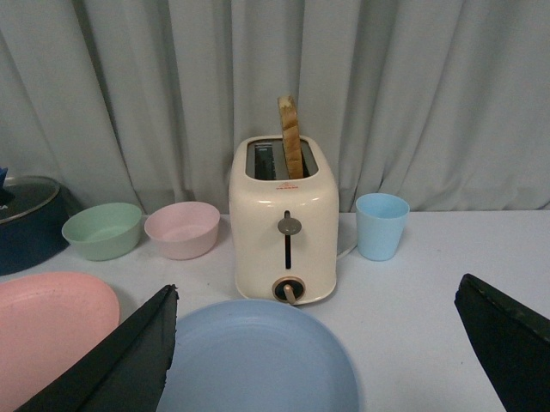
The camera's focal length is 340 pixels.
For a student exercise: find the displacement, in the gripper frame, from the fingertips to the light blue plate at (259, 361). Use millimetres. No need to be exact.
The fingertips need to go 26 mm to the left, 254 mm down and 159 mm forward.
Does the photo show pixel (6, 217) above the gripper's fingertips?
Yes.
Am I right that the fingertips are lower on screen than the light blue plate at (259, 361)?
No.
